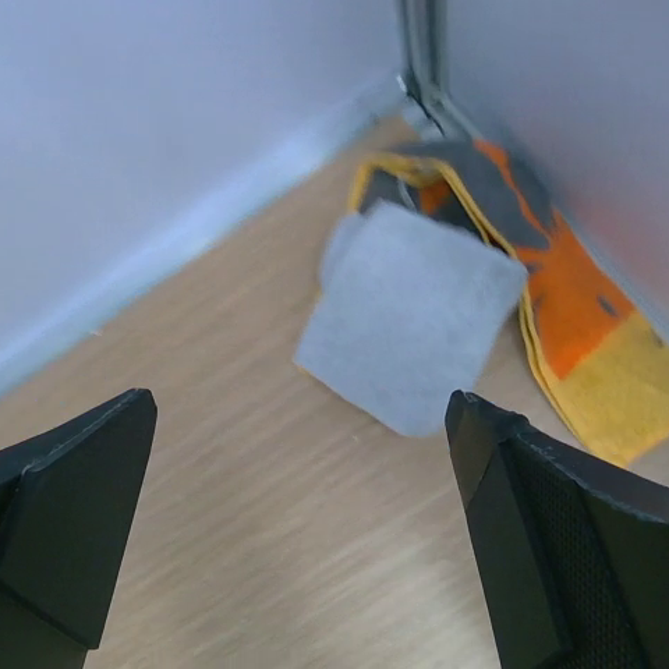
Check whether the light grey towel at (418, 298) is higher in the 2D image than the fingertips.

yes

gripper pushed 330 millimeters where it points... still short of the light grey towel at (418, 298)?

no

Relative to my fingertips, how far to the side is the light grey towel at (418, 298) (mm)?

89 right

